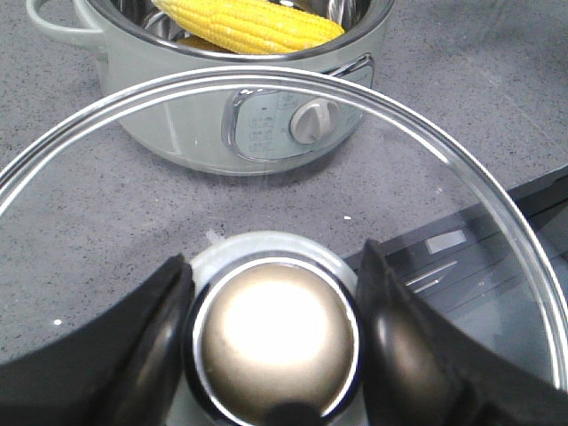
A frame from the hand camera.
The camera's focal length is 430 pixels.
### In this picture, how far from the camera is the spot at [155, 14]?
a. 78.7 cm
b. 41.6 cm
b

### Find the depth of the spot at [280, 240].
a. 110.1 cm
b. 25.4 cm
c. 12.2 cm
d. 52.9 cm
c

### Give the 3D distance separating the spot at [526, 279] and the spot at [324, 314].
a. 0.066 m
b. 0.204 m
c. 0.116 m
c

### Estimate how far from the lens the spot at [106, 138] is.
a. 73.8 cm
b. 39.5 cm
b

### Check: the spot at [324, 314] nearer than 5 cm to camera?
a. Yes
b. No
b

